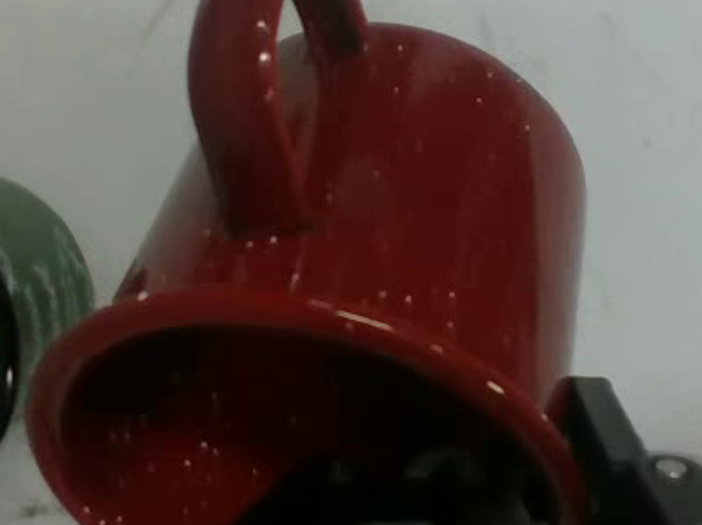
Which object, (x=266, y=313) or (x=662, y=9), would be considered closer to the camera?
(x=266, y=313)

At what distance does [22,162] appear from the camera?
338 mm

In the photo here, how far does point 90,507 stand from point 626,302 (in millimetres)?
197

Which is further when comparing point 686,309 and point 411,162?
point 686,309

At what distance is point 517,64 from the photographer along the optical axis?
32.1cm

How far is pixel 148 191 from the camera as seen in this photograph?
33.6 cm

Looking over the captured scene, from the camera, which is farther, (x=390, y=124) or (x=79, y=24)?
(x=79, y=24)

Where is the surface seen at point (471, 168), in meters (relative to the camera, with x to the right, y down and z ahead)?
(0.018, -0.014, 0.166)

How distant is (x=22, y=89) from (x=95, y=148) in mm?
28

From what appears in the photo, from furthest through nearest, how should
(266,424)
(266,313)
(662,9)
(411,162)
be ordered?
(662,9)
(266,424)
(411,162)
(266,313)

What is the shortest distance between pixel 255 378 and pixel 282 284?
0.077 metres

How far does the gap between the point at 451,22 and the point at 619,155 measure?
63mm

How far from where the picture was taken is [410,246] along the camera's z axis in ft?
0.480

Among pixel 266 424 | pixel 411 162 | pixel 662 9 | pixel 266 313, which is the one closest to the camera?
pixel 266 313

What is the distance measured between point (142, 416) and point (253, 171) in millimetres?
73

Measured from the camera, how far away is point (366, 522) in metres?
0.139

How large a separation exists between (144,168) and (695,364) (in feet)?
0.579

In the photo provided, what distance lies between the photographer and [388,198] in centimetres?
15.2

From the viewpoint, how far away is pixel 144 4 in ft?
1.074

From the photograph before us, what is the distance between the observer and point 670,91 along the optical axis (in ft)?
1.045

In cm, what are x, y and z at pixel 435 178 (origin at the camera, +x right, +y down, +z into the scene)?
(1.2, -1.2, 16.0)

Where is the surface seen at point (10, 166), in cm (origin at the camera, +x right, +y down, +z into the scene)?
(-10.4, -3.0, 33.8)

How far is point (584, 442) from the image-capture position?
15.4 cm
